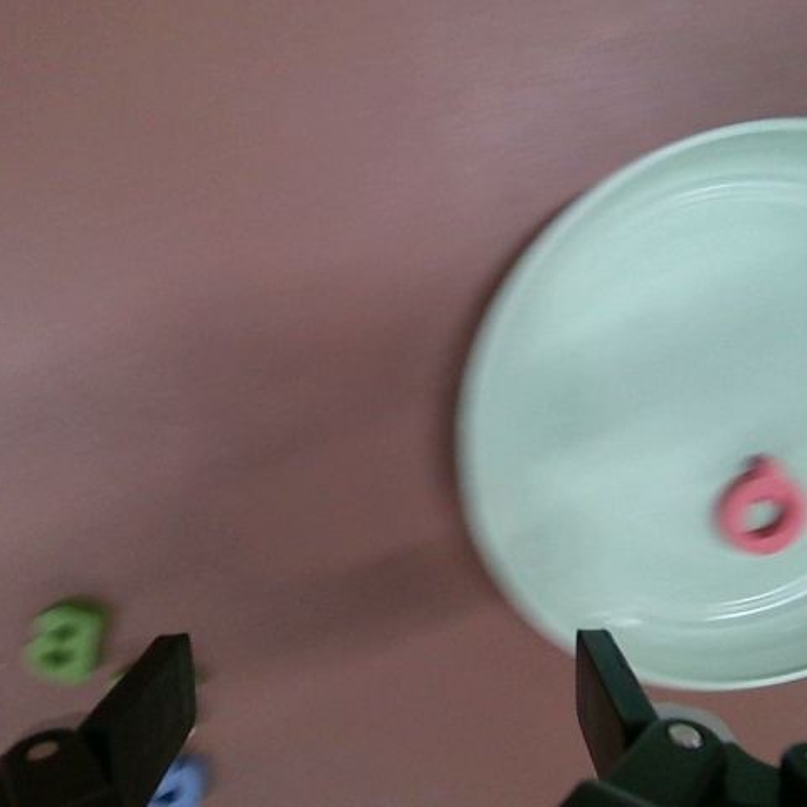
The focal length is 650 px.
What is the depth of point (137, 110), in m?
0.215
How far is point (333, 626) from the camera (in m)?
0.262
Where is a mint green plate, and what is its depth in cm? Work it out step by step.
Location: (747, 298)
Opposite edges: (710, 131), (710, 688)
Size in the image = 688 − 131 = 557 px
Physical size ≈ 19.6 cm
Distance from the camera = focal length × physical size ÷ size in the image = 650 × 19.6 ÷ 557 = 22.9 cm
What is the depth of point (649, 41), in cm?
21.3
